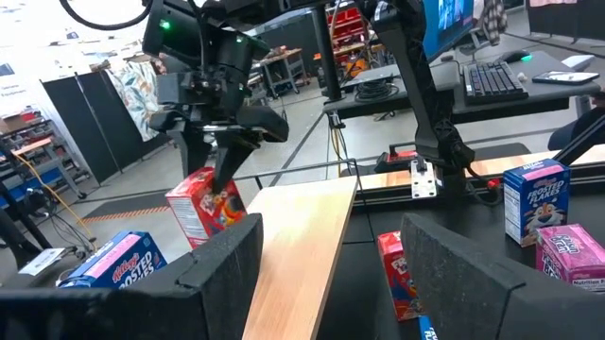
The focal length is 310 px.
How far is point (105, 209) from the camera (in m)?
3.53
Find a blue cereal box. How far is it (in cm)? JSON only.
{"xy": [536, 182], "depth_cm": 43.6}
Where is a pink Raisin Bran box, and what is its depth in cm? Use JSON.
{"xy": [570, 254], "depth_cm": 30.5}
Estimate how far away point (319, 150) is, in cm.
344.5
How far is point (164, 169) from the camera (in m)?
4.33
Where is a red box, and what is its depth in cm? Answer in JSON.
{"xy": [206, 212], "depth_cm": 35.8}
